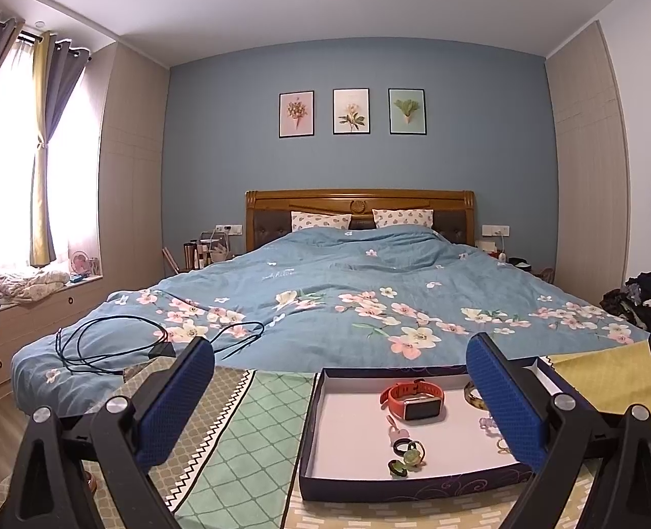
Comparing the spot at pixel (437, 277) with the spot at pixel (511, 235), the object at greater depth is the spot at pixel (511, 235).
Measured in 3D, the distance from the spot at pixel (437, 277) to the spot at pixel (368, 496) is 1.20 m.
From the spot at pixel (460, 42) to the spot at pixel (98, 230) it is 3.33 m.
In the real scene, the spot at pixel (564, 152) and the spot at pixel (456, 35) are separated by 1.35 m, point to point.
